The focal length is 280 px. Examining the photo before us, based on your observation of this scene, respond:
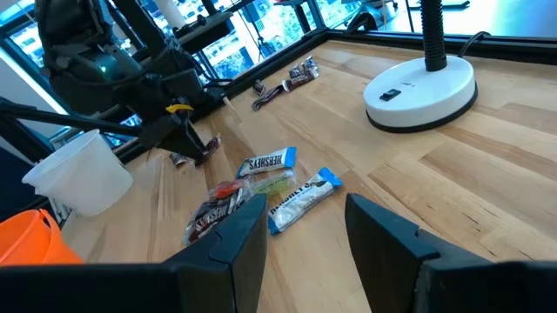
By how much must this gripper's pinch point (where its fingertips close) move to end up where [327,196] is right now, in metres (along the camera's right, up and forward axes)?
(0.036, -0.025, 0.193)

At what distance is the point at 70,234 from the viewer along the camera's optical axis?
519 millimetres

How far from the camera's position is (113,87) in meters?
0.333

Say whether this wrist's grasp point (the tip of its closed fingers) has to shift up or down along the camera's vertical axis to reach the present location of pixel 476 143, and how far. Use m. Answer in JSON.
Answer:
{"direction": "up", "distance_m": 0.031}

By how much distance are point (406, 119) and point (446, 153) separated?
0.059m

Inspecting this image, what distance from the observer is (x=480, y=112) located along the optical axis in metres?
0.297

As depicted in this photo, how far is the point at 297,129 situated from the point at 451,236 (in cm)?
27.5

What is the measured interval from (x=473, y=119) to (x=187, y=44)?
3.434 ft

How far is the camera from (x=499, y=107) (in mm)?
290

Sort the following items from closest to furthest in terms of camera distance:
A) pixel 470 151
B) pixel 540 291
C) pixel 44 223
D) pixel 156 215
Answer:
pixel 540 291, pixel 470 151, pixel 44 223, pixel 156 215

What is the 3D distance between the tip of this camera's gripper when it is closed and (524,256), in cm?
17.0

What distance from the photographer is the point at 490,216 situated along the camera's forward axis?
21.0 centimetres

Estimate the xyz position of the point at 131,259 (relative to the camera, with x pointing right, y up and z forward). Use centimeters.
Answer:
(-20.3, -13.7, 37.2)

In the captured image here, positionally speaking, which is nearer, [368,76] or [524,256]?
[524,256]

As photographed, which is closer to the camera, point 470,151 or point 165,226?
point 470,151

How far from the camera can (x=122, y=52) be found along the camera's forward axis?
0.383 m

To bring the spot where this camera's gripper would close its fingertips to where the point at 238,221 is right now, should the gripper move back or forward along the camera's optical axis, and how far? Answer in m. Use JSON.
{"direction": "back", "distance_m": 0.030}

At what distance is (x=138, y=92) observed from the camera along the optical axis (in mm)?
392

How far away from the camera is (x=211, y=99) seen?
2.286 feet

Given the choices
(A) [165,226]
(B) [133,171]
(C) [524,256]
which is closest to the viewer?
(C) [524,256]

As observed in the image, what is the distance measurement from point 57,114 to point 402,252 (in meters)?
0.755

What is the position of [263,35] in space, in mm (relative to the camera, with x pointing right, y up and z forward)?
(-258, 1469, 3403)

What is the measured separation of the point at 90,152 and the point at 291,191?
38.8 centimetres

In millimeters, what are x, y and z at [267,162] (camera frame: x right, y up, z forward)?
(-23, -8, 384)

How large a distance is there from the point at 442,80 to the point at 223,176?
32.0 centimetres

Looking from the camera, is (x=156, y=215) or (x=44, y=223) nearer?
(x=44, y=223)

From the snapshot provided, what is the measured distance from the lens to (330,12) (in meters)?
3.731
